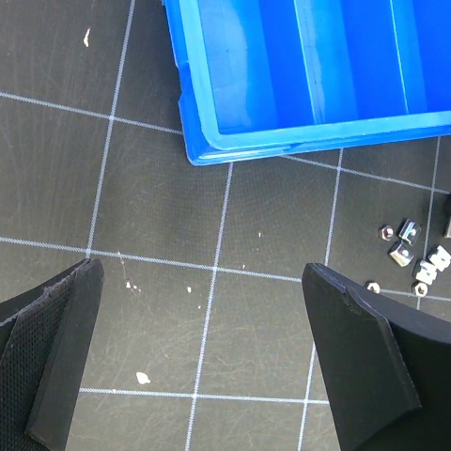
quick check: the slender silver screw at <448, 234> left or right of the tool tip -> Right
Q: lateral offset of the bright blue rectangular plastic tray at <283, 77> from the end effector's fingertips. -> Right 65 mm
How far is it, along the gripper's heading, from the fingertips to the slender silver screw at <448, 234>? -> 149 mm
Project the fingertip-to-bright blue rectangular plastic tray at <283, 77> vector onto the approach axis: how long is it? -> 207 mm
